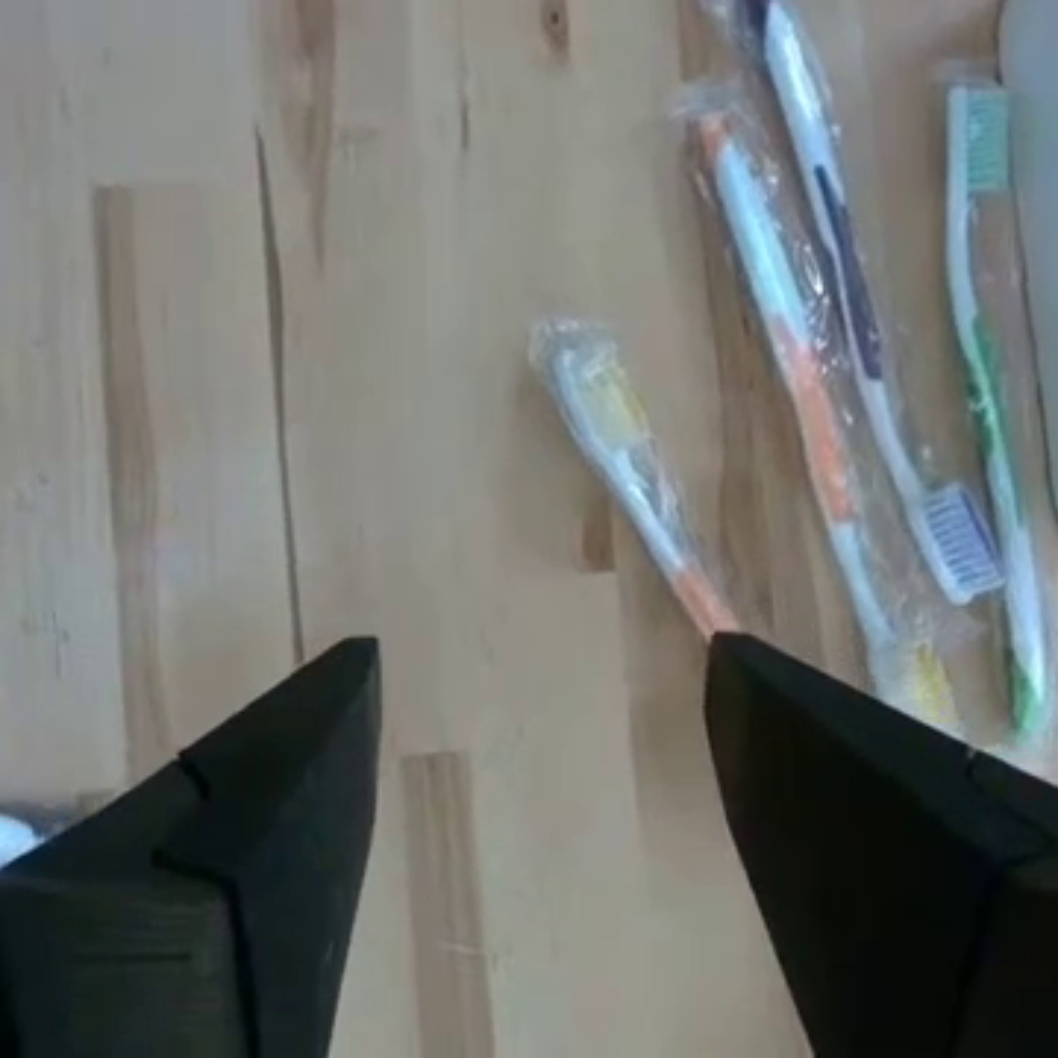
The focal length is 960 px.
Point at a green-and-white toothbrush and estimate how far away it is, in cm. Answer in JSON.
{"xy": [980, 98], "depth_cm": 26.8}
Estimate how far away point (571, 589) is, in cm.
25.7
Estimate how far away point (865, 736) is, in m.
0.08
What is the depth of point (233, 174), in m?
0.25
